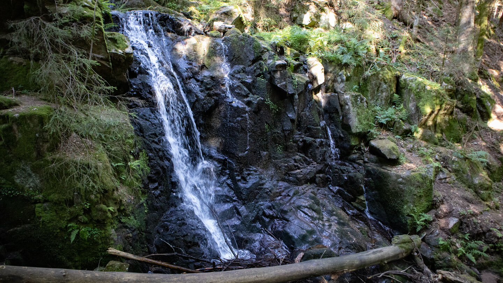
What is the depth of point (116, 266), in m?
3.479
